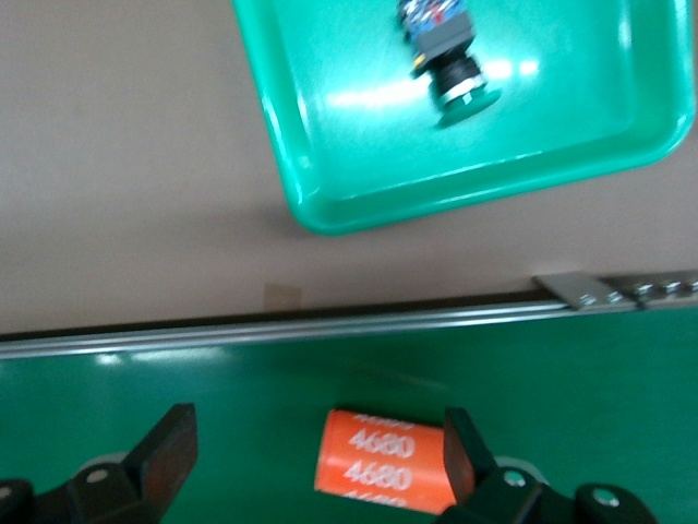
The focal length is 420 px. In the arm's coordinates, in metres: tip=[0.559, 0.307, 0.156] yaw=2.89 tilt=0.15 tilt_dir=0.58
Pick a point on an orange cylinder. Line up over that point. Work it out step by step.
Orange cylinder: at (381, 464)
Going straight down, the gripper lands at: (347, 329)
Error right in the picture ≈ 0.021 m
Error up in the picture ≈ -0.072 m
Picture right, in the arm's axes = (cos(yaw), sin(yaw)) = (cos(2.89), sin(2.89)) = (-0.969, 0.249)
Picture up, in the arm's axes = (-sin(yaw), cos(yaw)) = (-0.249, -0.969)
Move = error right × picture right + error up × picture up = 0.021 × (-0.969, 0.249) + (-0.072) × (-0.249, -0.969) = (-0.002, 0.075) m
Target = tip + move = (0.559, 0.307) + (-0.002, 0.075) = (0.557, 0.382) m
Length of the move = √((-0.002)² + 0.075²) = 0.075 m
Lined up before moving (within 0.02 m)? 0.075 ≥ 0.02, so no
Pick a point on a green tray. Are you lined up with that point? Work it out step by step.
Green tray: at (327, 209)
Going straight down, the gripper lands at: (347, 329)
Error right in the picture ≈ -0.018 m
Error up in the picture ≈ 0.067 m
Picture right, in the arm's axes = (cos(yaw), sin(yaw)) = (cos(2.89), sin(2.89)) = (-0.969, 0.249)
Picture up, in the arm's axes = (-sin(yaw), cos(yaw)) = (-0.249, -0.969)
Move = error right × picture right + error up × picture up = -0.018 × (-0.969, 0.249) + 0.067 × (-0.249, -0.969) = (0.001, -0.069) m
Target = tip + move = (0.559, 0.307) + (0.001, -0.069) = (0.560, 0.238) m
Length of the move = √(0.001² + (-0.069)²) = 0.069 m
Lined up (within 0.02 m)? 0.069 ≥ 0.02, so no
